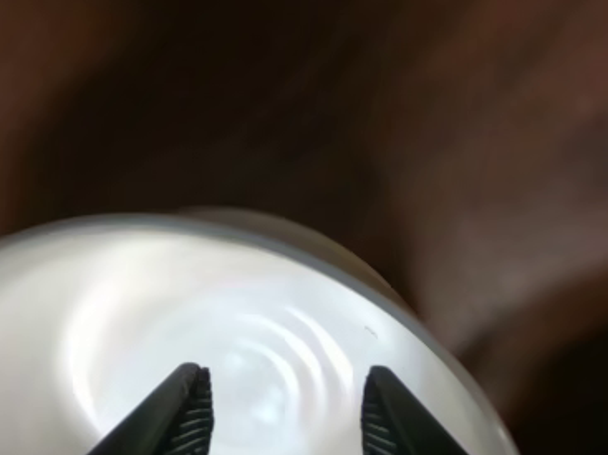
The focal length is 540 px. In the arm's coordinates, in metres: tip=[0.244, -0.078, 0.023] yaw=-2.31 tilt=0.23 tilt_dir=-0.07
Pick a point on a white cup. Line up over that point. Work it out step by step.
White cup: pixel (40, 340)
Going straight down, the gripper lands at: (300, 324)
Gap right in the picture: about -0.066 m
Gap up in the picture: about -0.008 m
Picture right, in the arm's axes = (cos(yaw), sin(yaw)) = (cos(-2.31), sin(-2.31)) = (-0.674, -0.739)
Picture up, in the arm's axes = (-sin(yaw), cos(yaw)) = (0.739, -0.674)
Move = gap right * picture right + gap up * picture up = -0.066 * (-0.674, -0.739) + (-0.008) * (0.739, -0.674) = (0.039, 0.054) m
New position = tip + move = (0.244, -0.078) + (0.039, 0.054) = (0.283, -0.024) m
Distance to move = sqrt(0.039^2 + 0.054^2) = 0.067 m
Lined up already (within 0.02 m)? 0.067 >= 0.02, so no
